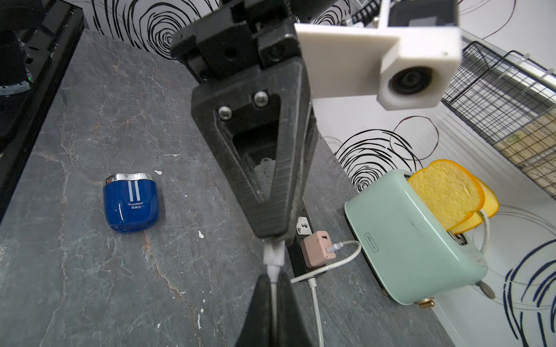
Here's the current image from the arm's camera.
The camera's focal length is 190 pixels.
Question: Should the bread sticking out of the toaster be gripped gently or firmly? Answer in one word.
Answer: Gently

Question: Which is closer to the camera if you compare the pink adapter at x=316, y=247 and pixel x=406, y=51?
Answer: pixel x=406, y=51

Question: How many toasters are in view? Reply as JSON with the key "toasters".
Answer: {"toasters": 1}

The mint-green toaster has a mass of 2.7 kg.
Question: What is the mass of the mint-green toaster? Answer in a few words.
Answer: 2.7 kg

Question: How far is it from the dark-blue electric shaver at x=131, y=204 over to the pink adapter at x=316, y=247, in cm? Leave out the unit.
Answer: 25.3

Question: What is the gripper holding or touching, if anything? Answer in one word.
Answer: Cable

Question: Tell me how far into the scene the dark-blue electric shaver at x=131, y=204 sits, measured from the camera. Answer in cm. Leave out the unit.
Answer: 22.9

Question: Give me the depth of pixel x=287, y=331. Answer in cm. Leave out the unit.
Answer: 6.2

